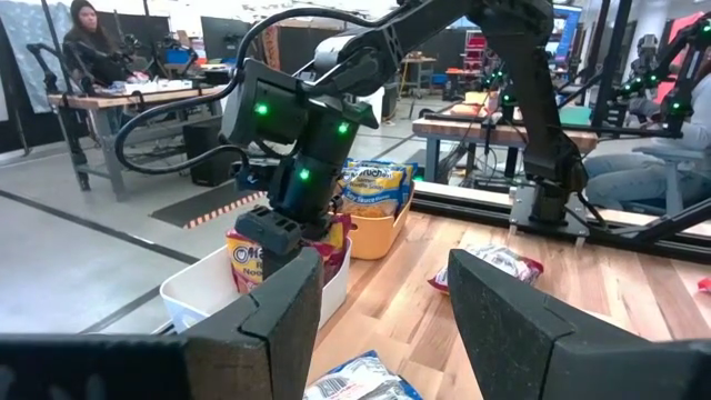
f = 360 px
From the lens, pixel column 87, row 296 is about 1.95 metres away.
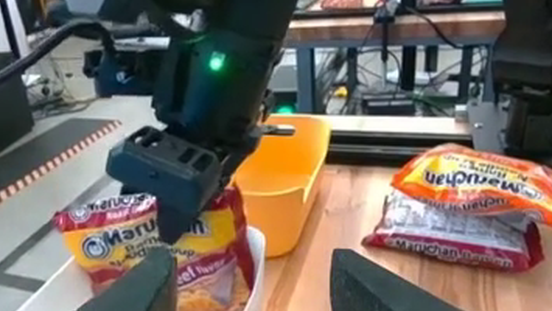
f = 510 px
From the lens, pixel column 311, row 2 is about 2.09 metres away.
